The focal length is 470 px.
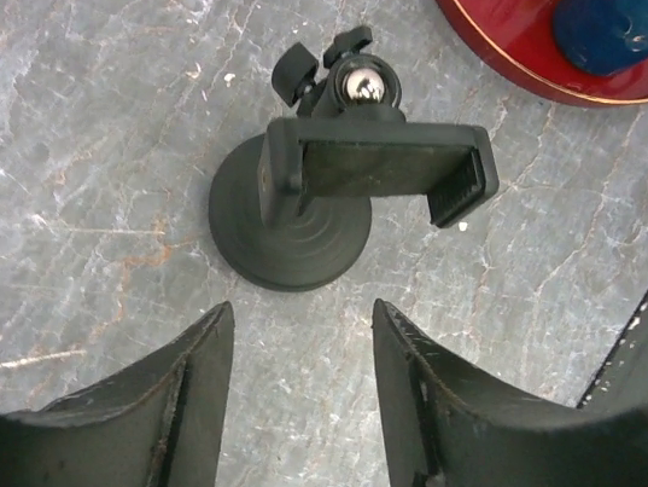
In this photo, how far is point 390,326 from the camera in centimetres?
12.0

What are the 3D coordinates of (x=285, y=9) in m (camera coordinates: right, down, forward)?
(-0.030, -0.178, 0.361)

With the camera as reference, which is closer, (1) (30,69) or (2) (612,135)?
(1) (30,69)

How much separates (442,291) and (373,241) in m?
0.062

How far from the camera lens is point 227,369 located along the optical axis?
5.26 inches

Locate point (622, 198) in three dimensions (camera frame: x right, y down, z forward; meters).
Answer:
(0.244, -0.036, 0.393)

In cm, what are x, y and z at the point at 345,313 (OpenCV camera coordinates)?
(1.5, 4.8, 32.7)

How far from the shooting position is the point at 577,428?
0.136 ft

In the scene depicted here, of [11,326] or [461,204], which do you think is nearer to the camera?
[461,204]

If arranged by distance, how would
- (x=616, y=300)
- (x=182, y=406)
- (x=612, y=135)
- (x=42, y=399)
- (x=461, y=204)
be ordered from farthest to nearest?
(x=612, y=135) → (x=616, y=300) → (x=42, y=399) → (x=461, y=204) → (x=182, y=406)

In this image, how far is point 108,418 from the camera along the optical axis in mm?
62

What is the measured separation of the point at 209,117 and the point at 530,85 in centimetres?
25.1

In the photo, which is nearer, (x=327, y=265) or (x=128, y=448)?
(x=128, y=448)

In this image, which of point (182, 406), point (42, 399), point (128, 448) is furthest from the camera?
point (42, 399)

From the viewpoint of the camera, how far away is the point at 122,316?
0.295 m

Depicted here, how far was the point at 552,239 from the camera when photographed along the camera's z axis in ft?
1.221

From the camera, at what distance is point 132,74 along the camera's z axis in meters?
0.326

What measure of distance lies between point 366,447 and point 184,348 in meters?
0.245

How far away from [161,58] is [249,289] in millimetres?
175

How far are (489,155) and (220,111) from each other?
0.764ft

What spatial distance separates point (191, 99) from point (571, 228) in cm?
30.6

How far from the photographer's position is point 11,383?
27.5cm

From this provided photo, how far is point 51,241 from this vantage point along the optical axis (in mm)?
295
